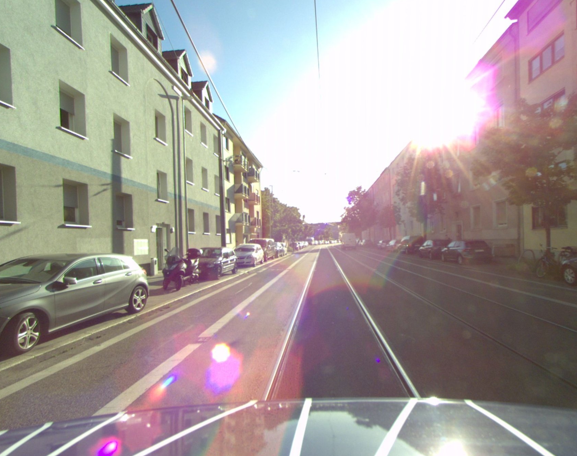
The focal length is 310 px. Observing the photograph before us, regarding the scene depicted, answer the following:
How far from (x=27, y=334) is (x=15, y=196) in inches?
220

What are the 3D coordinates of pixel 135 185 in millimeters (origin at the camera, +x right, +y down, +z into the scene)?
(-6590, -1812, 14165)

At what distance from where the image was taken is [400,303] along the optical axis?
303 inches

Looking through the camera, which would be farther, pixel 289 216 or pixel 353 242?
pixel 289 216

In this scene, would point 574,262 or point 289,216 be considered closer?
point 574,262

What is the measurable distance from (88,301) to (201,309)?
2.93m

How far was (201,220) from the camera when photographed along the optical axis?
21.2 meters

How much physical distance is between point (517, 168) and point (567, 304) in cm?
706

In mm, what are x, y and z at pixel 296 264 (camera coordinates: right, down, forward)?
(701, 2643, 22439)

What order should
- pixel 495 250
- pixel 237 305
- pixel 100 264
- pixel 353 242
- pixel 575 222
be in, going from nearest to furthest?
pixel 100 264 < pixel 237 305 < pixel 575 222 < pixel 495 250 < pixel 353 242

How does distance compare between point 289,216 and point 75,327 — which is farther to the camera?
point 289,216

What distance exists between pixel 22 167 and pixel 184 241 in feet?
32.3

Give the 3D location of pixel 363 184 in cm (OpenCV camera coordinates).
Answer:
(1824, -1031, 7435)

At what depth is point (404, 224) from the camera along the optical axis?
43759 millimetres

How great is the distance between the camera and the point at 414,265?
18.0 m

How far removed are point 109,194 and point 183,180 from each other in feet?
21.3

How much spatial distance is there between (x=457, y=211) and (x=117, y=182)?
25.0m

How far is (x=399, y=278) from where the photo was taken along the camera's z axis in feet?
40.8

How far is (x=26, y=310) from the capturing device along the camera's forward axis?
499 centimetres

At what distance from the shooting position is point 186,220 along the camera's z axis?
18.5 meters

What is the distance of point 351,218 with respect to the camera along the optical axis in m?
72.2

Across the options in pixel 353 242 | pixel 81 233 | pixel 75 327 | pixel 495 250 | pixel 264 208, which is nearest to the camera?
pixel 75 327

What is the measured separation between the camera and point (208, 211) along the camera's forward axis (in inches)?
883
